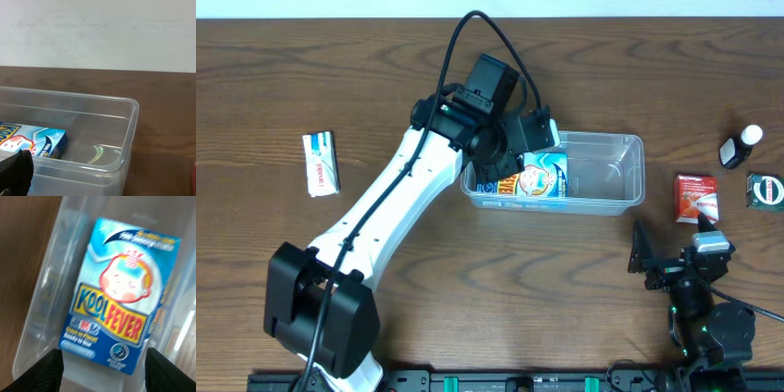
left or right the container at (117, 127) = left
fingertip plane to the container at (117, 127) = 0.19 m
